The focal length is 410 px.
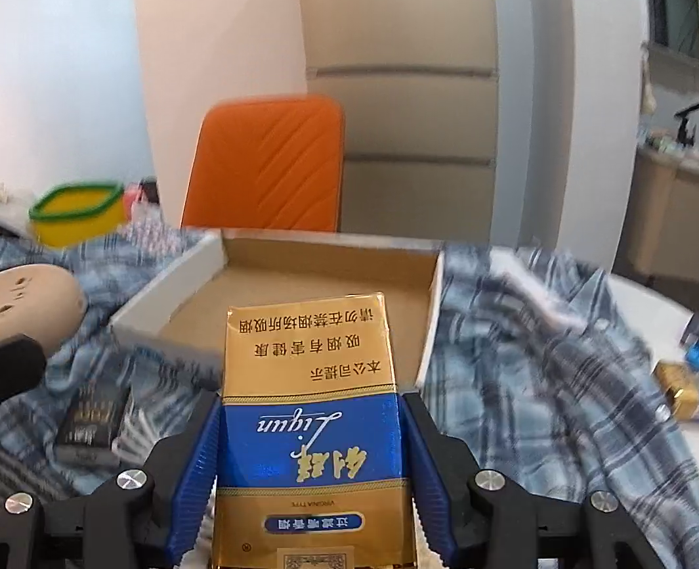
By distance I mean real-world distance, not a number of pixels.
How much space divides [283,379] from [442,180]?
1.055 meters

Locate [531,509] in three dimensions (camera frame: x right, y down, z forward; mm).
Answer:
(37, 44, 65)

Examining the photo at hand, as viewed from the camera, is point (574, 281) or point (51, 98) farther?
point (51, 98)

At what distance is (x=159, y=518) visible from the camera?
62mm

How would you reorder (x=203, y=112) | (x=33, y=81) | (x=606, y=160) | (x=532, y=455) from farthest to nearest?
(x=33, y=81) → (x=203, y=112) → (x=606, y=160) → (x=532, y=455)

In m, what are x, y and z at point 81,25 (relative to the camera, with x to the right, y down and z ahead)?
(-1.988, -2.038, 2.110)

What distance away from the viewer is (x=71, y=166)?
2444 millimetres

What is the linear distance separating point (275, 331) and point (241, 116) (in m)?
0.709

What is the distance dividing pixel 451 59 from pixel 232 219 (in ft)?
2.287

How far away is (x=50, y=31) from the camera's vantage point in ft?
6.140

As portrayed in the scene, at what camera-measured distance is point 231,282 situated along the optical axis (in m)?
0.413

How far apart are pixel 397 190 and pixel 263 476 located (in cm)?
107.8

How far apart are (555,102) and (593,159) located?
0.243 m

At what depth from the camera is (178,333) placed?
337 mm

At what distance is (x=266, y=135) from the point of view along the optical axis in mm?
697

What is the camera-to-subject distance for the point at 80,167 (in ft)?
8.302

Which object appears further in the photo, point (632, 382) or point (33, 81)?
point (33, 81)

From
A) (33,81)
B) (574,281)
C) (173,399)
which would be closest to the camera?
(173,399)

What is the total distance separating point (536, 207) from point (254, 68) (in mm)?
1239

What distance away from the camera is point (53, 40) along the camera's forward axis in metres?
1.922

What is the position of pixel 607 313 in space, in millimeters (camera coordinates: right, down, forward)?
(255, 26, 337)

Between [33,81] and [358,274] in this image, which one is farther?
[33,81]

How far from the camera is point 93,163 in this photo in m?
2.644
